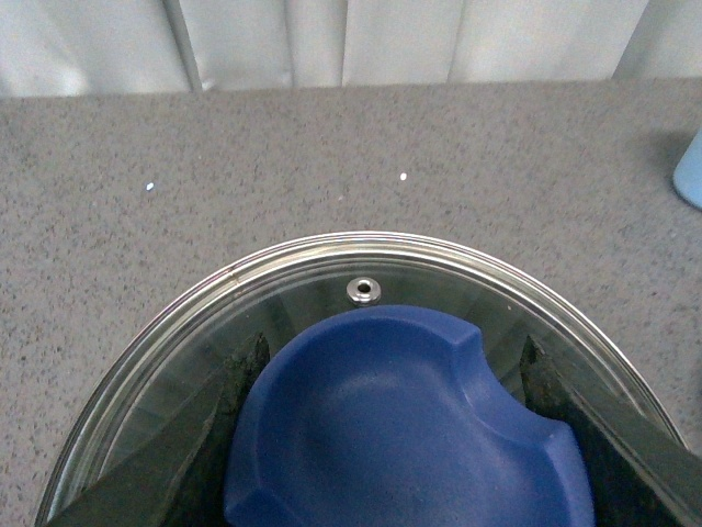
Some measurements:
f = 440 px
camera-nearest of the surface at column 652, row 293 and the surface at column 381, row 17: the surface at column 652, row 293
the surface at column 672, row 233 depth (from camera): 30.3 cm
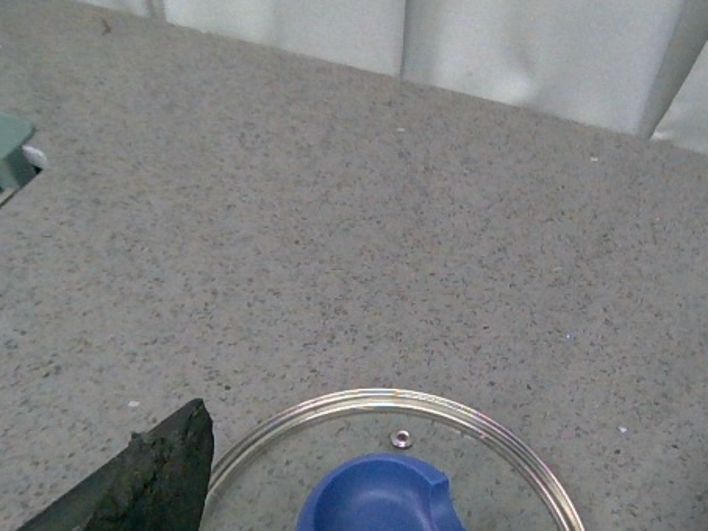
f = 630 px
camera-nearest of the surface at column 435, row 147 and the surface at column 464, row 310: the surface at column 464, row 310
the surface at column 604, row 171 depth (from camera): 41.8 cm
